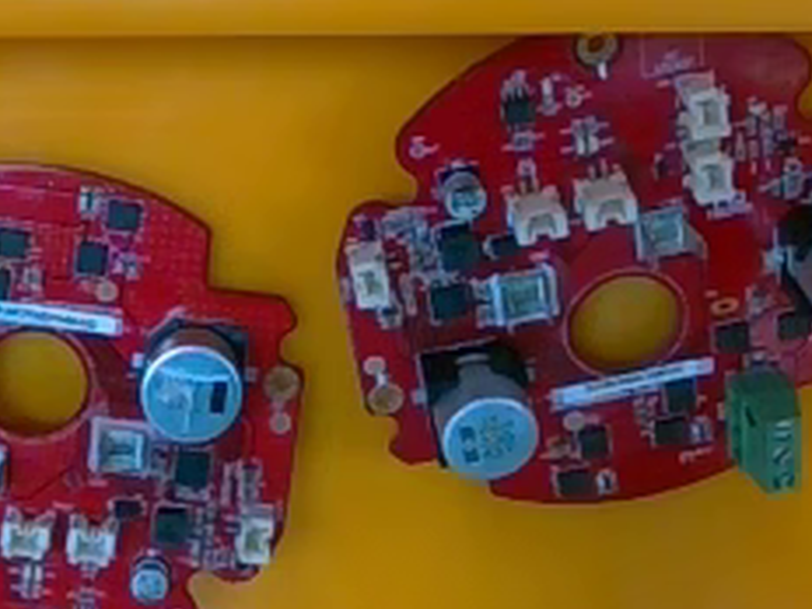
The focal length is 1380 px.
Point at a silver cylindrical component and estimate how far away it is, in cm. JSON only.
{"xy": [187, 386], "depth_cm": 22.0}
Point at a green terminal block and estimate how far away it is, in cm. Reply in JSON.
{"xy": [764, 425], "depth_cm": 23.1}
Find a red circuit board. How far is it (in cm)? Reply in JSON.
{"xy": [134, 271], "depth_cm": 23.3}
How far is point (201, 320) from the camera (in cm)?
23.4
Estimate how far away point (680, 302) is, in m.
0.232
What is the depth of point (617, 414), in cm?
24.0
